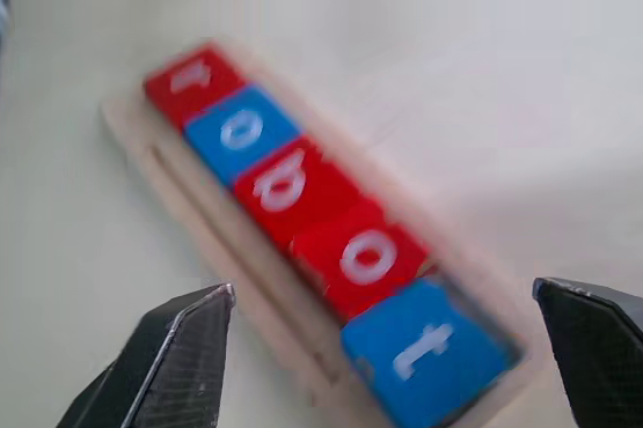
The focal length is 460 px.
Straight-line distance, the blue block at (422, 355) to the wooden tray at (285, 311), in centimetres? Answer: 4.2 cm
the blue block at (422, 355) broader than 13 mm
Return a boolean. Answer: True
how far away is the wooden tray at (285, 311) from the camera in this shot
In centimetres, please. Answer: 13.0 cm
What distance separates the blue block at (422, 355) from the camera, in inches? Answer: 4.2 in
